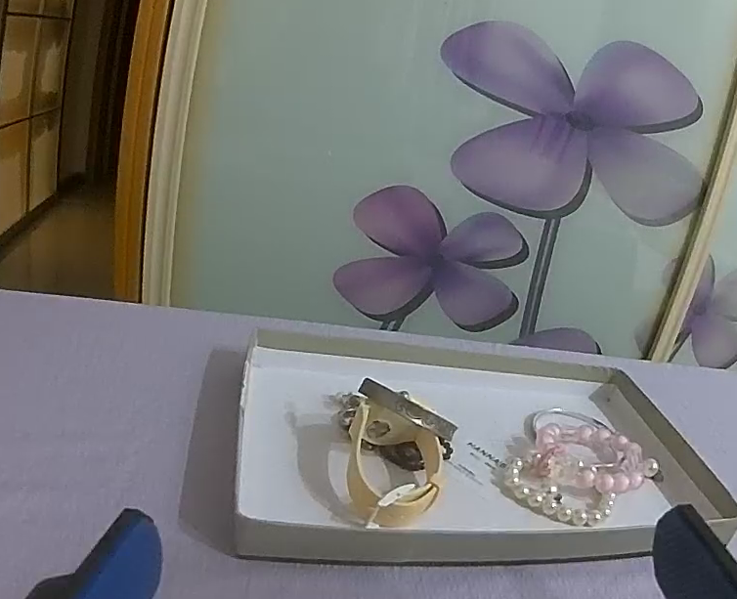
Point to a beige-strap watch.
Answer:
[383,485]

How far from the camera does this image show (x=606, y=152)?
81.6 cm

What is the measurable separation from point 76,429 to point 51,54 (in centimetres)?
308.7

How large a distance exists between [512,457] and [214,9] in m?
0.627

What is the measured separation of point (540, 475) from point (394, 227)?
1.717 feet

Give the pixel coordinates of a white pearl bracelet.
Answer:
(559, 504)

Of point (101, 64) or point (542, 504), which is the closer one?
point (542, 504)

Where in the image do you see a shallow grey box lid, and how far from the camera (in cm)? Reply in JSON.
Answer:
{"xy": [461, 545], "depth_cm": 26.1}

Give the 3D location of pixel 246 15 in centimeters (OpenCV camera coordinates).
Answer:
(-15.6, -35.8, 68.4)

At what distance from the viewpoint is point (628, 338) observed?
3.127 ft

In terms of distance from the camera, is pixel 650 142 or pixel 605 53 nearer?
pixel 605 53

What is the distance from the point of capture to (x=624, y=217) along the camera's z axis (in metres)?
0.861

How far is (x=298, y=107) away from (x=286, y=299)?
0.268 metres

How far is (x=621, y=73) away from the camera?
76.9cm

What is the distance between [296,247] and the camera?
818mm

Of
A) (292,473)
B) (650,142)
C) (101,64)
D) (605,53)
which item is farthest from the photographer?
(101,64)

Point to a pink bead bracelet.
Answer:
[593, 460]

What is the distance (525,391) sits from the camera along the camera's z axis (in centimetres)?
45.0

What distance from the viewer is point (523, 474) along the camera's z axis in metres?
0.350

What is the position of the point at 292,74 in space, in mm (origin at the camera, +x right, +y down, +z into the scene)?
(-98, -286, 723)

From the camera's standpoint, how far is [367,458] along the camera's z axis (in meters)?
0.339
